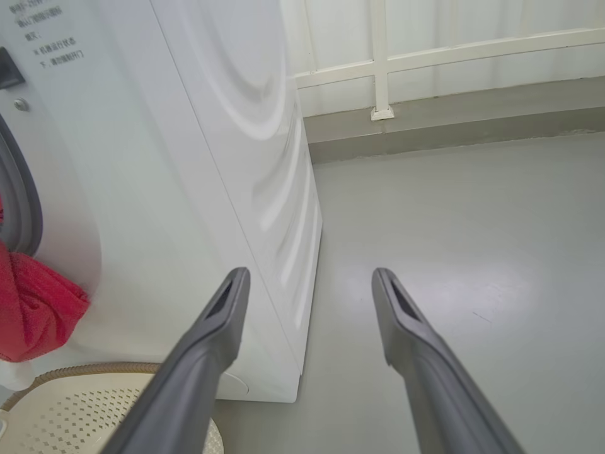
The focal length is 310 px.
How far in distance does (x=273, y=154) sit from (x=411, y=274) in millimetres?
383

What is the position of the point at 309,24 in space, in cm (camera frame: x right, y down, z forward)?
(2.1, -67.3, 107.4)

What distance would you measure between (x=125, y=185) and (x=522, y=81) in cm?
136.9

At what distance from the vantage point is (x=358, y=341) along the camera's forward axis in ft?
1.729

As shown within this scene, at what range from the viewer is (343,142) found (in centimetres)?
106.2

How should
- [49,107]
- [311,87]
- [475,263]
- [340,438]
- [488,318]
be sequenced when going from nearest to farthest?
[49,107] → [340,438] → [488,318] → [475,263] → [311,87]

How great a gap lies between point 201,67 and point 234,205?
113 millimetres

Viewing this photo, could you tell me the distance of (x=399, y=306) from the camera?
87 mm

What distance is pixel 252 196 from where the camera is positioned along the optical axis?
334 millimetres

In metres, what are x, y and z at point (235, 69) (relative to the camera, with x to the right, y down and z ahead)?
(-0.068, -0.157, 0.320)

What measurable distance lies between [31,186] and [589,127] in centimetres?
127.2

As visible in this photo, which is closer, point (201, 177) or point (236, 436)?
point (201, 177)

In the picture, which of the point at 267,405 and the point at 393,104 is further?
the point at 393,104

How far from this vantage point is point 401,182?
905mm

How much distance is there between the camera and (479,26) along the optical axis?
993 millimetres

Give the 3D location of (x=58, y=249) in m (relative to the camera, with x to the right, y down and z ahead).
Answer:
(-0.246, 0.022, 0.304)

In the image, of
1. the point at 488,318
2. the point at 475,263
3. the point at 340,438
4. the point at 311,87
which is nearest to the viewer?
the point at 340,438

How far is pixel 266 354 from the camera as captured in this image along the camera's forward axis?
35.0 centimetres

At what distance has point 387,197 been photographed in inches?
33.73

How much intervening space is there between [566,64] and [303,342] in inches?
51.56

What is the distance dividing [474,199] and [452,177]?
0.120 m

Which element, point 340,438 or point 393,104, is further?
point 393,104

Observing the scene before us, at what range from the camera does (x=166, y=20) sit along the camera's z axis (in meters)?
0.211
